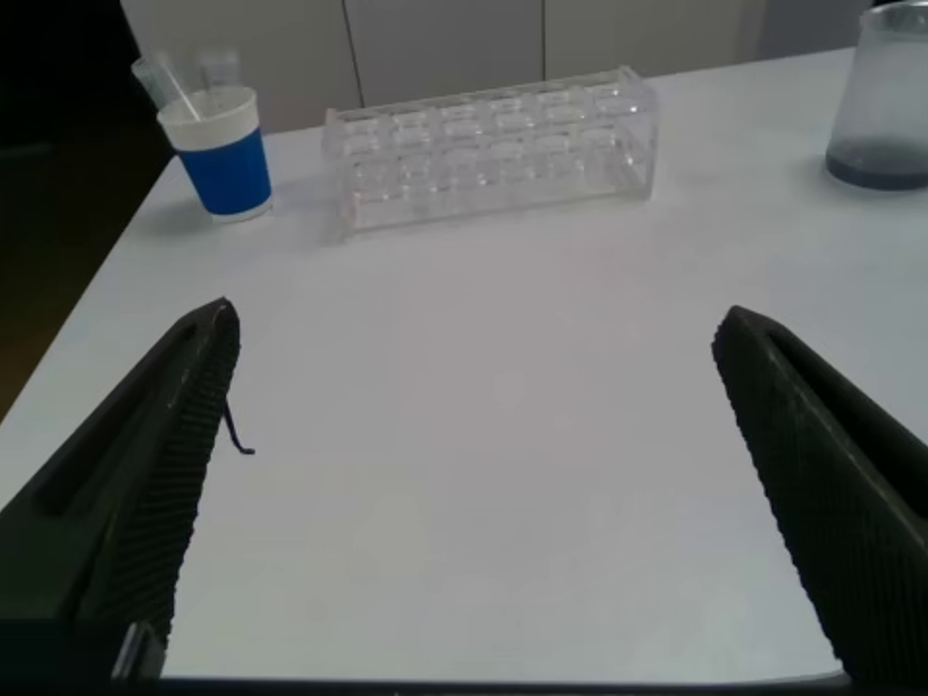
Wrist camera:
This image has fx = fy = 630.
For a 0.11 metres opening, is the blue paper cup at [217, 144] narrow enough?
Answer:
Yep.
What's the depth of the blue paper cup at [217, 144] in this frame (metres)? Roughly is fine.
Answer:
0.48 metres.
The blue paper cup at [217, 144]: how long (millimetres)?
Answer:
102 millimetres.
